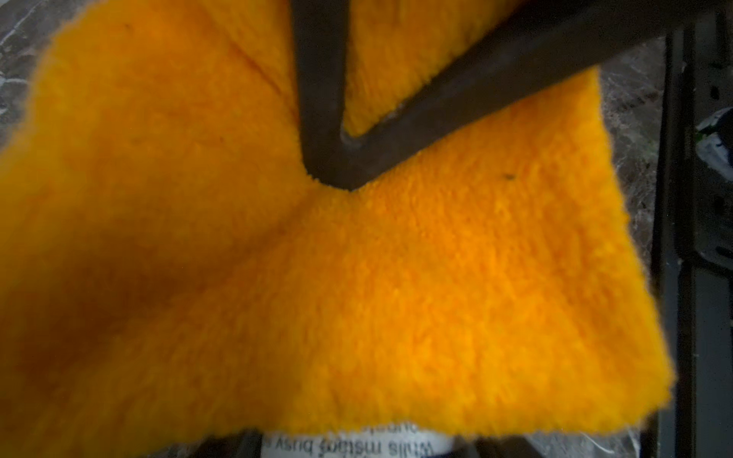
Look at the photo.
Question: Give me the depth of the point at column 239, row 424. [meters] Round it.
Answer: 0.04 meters.

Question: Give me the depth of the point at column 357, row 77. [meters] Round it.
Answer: 0.05 meters.

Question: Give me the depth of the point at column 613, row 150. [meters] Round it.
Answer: 0.21 meters.

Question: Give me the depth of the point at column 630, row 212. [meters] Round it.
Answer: 0.19 meters.

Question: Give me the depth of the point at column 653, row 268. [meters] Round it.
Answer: 0.18 meters.

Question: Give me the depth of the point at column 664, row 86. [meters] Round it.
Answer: 0.24 meters.

